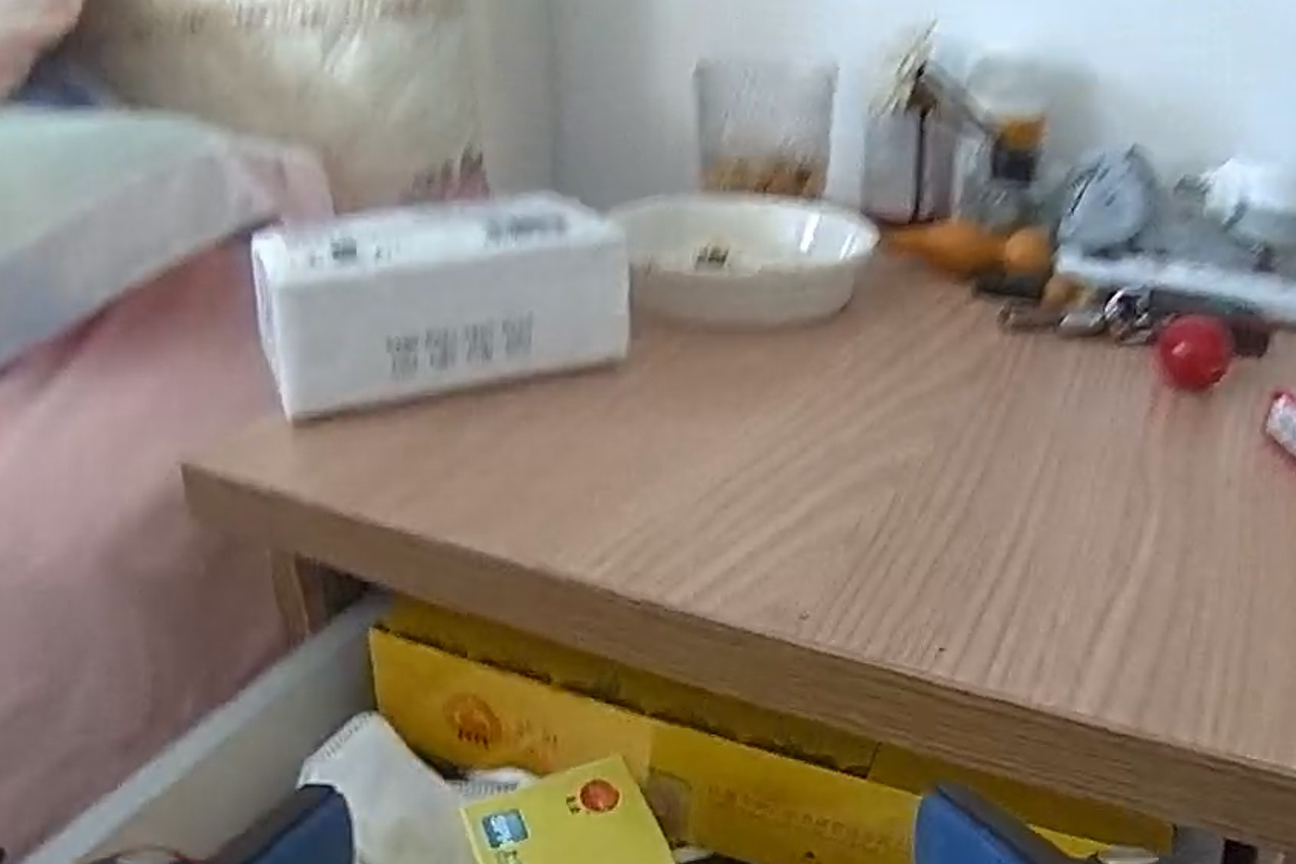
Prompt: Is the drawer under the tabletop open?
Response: Yes, the drawer is pulled open.

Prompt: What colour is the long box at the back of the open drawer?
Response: Yellow

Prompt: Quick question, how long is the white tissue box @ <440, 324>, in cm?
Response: 13.9

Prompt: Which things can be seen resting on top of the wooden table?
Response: A white package with printed text, a shallow white dish, a clear container, a small red ball and an assortment of small items are on the table.

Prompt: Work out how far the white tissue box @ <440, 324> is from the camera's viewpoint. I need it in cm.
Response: 41.1

